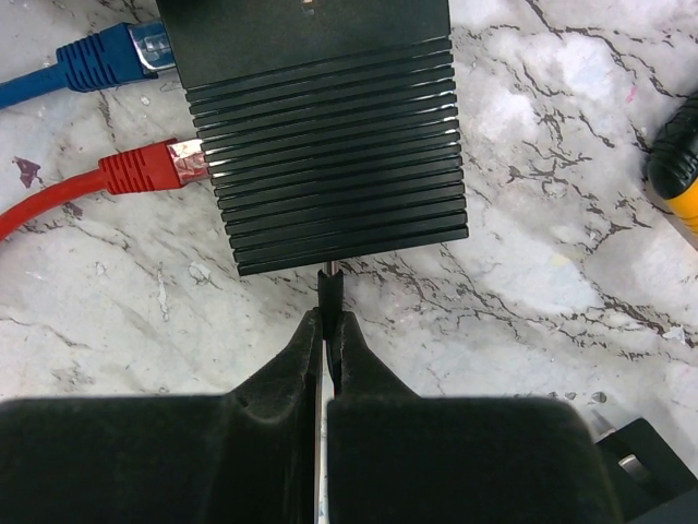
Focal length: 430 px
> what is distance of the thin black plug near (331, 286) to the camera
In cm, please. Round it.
Roughly 14 centimetres.
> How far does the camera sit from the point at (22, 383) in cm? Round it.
Roughly 17 centimetres.
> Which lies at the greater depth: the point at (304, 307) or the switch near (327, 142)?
The point at (304, 307).
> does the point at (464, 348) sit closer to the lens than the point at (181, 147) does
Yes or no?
No.
